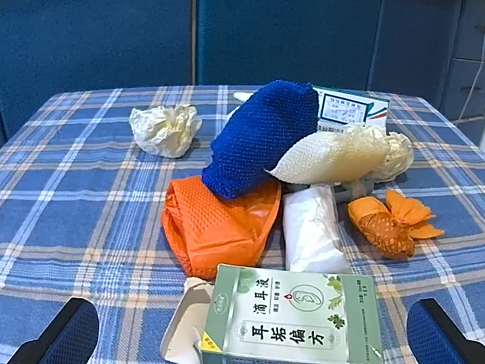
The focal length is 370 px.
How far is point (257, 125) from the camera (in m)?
0.228
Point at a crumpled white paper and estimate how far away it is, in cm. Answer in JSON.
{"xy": [166, 130], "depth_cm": 30.9}
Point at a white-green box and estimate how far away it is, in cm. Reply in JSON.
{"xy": [348, 109], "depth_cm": 36.0}
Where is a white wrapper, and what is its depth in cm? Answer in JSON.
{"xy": [313, 228], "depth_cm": 22.2}
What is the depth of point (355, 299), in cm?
17.8
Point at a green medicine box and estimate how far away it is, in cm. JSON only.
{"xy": [295, 324], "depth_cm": 16.4}
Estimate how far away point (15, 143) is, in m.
0.356
